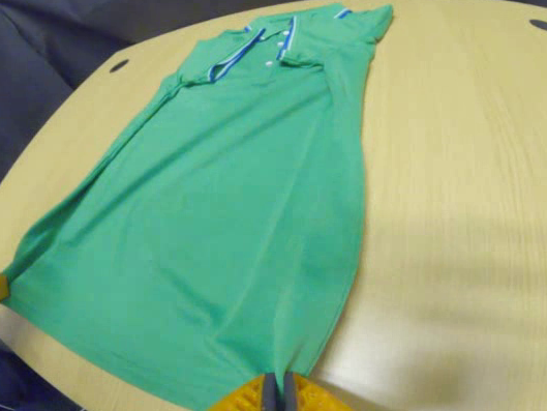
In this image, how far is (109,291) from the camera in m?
0.243

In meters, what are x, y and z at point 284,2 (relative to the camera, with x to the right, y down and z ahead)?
(0.022, -0.485, 0.572)

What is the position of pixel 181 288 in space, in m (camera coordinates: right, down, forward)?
(-0.066, 0.066, 0.224)

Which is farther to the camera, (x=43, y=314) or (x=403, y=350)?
(x=43, y=314)

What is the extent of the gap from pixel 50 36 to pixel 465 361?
113.3 cm

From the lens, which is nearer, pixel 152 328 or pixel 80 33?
pixel 152 328

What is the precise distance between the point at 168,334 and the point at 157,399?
0.053 metres

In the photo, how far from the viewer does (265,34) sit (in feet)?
1.482

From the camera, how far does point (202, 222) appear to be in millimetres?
257

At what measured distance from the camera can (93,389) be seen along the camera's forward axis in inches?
7.53

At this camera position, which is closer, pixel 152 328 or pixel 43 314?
pixel 152 328

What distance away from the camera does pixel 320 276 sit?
195 mm

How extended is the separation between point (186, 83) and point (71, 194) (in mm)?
218

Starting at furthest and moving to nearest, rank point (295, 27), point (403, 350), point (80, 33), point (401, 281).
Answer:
point (80, 33)
point (295, 27)
point (401, 281)
point (403, 350)

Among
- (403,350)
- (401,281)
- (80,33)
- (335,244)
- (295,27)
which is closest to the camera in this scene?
(403,350)

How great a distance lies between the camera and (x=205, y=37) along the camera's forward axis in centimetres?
56.0

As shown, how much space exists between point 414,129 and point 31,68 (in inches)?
36.21

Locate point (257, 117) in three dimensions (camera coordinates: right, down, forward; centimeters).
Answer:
(-1.5, -10.0, 31.9)

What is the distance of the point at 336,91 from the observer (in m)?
0.301

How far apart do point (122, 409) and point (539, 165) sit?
1.224 feet

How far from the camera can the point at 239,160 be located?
0.288 meters

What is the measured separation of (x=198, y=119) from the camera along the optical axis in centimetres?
35.2

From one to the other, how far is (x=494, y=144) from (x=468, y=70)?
0.127 meters
